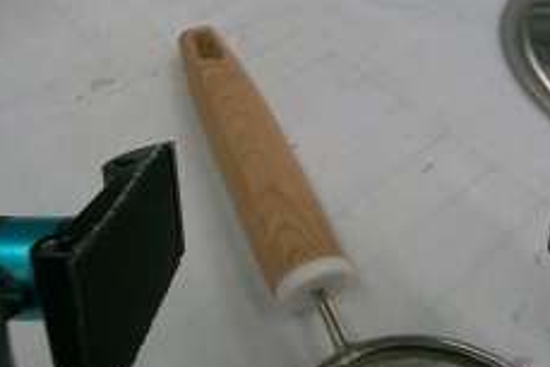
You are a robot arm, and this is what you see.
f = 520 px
[INFO] the handle @ (x=262, y=169) breadth: 2 centimeters
[INFO] the handle @ (x=262, y=169) depth (from camera): 14 centimeters
